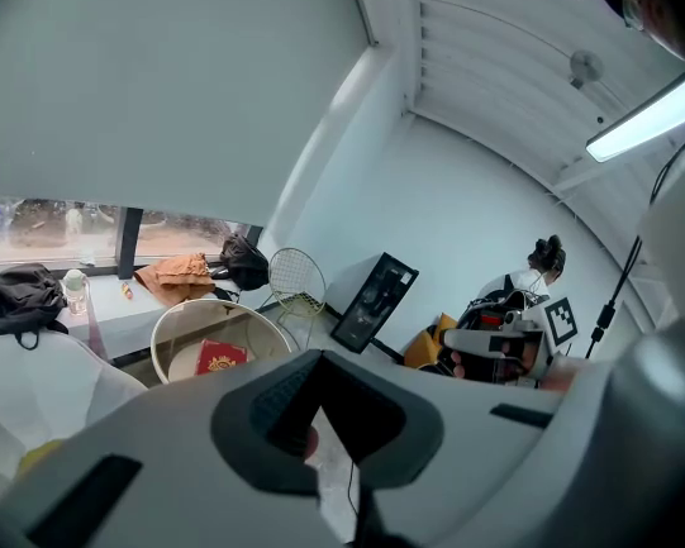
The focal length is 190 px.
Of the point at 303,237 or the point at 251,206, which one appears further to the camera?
the point at 303,237

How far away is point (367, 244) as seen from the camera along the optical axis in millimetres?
2188

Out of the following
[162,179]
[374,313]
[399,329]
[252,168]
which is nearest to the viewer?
[162,179]

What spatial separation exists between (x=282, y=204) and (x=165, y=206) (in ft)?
2.70

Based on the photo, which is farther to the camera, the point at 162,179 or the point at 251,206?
the point at 251,206

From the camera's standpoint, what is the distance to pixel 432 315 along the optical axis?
7.016 feet

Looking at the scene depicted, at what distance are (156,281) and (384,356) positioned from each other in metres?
2.29

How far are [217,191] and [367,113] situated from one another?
1357 millimetres

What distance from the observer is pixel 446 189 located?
1.95 metres

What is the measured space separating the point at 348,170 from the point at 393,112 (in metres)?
0.96

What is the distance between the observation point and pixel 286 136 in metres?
0.94

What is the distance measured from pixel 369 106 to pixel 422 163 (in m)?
1.01

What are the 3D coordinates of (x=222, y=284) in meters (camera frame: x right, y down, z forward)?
(-0.775, 0.074, 1.095)

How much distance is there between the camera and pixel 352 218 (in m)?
2.17

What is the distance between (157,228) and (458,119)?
3172mm

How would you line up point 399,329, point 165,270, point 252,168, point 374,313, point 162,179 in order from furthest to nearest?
point 399,329, point 374,313, point 252,168, point 165,270, point 162,179

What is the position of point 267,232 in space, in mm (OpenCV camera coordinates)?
(-568, -319, 1363)

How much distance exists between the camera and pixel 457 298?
2058mm

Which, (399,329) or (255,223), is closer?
(255,223)

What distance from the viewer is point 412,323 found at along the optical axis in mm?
2193

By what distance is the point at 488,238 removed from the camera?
191.4 cm

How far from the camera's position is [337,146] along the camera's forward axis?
1.20 meters

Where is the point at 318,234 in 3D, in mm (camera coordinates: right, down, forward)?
(-227, -376, 1784)
